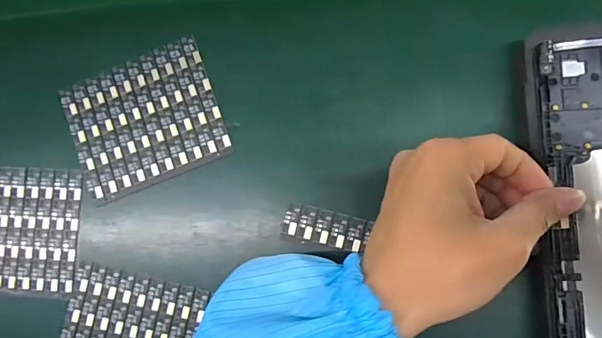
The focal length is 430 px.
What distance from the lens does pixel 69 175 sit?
0.987 feet

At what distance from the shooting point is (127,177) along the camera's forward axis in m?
0.292

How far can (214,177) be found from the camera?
0.926 ft

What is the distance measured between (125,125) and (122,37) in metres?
0.075

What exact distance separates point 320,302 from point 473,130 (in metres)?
0.143

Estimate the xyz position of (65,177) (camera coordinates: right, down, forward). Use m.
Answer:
(-0.157, 0.007, 0.301)

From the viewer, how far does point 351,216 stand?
0.854 feet

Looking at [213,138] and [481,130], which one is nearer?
[481,130]

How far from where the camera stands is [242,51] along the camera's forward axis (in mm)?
288

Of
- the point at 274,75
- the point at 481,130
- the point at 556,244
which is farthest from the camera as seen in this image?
the point at 274,75

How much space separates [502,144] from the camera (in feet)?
0.666

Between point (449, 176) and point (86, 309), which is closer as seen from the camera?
point (449, 176)

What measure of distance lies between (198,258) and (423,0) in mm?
216

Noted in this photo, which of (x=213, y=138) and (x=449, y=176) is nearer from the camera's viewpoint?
(x=449, y=176)

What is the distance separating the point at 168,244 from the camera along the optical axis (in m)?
0.279

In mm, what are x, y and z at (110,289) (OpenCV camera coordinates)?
(-123, 79, 285)

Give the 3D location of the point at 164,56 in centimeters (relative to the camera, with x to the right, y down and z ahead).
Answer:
(-9.0, -7.5, 29.8)

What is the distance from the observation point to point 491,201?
23.3cm

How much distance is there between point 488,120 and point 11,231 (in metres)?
0.322

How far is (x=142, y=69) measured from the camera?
0.299 m

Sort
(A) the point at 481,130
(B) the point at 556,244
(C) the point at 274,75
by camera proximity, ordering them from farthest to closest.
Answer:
(C) the point at 274,75, (A) the point at 481,130, (B) the point at 556,244

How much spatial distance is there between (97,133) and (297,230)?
152 millimetres

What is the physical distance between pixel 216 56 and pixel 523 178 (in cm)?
20.3
